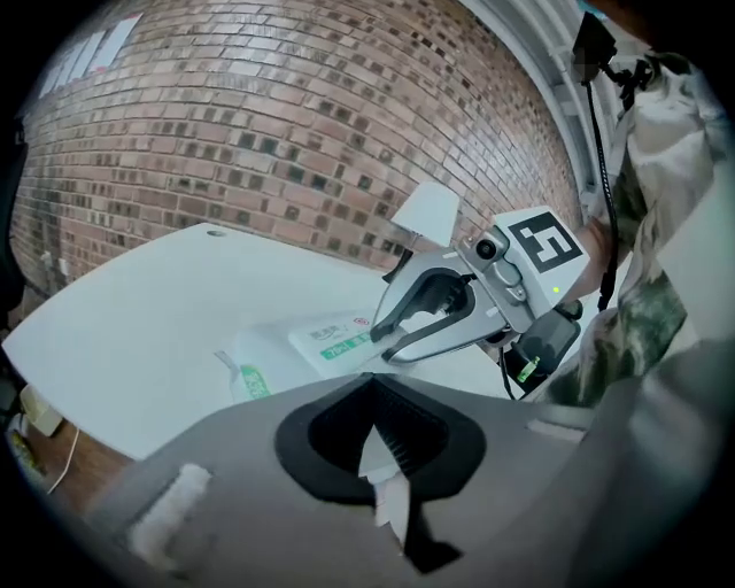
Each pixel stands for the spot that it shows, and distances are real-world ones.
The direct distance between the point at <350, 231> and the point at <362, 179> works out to 178 millimetres.
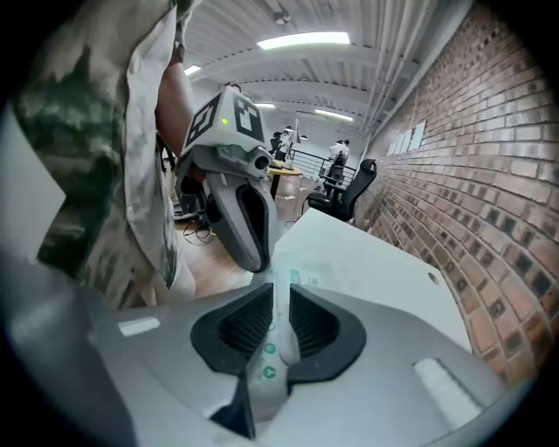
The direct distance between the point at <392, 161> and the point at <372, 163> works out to 469 millimetres.
